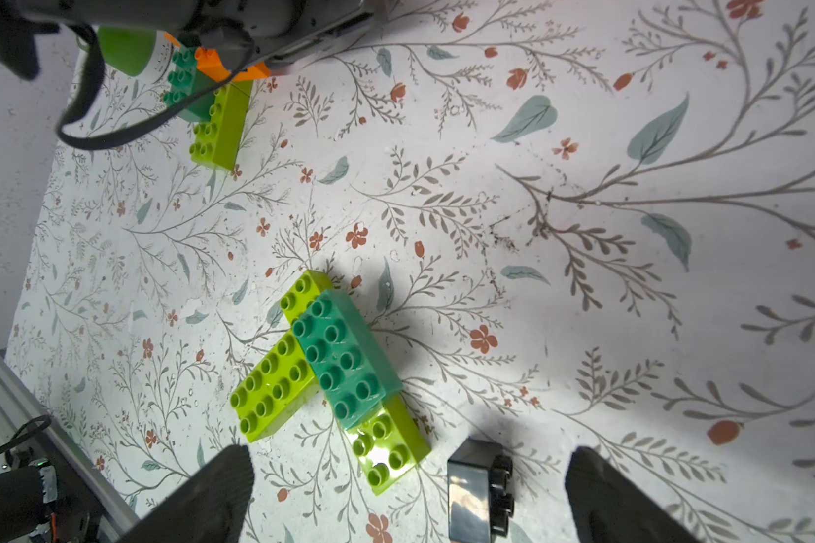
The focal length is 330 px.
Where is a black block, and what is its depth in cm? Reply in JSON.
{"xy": [478, 464], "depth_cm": 14.7}
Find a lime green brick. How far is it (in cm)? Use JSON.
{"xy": [280, 385], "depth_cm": 18.6}
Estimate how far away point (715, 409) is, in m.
0.137
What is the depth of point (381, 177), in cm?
22.3
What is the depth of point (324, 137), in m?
0.250
